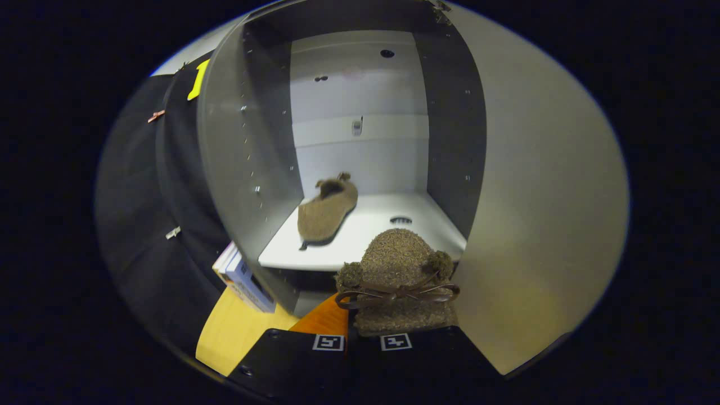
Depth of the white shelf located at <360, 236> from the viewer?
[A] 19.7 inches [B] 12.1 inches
B

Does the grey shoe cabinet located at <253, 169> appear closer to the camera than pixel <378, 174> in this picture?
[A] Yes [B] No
A

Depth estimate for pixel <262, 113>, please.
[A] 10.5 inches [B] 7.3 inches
A

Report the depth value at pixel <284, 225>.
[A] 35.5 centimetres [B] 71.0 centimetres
A

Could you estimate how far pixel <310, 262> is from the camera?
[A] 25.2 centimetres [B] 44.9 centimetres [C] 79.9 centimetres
A

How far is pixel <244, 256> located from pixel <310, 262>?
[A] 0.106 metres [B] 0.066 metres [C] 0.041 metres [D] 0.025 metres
A

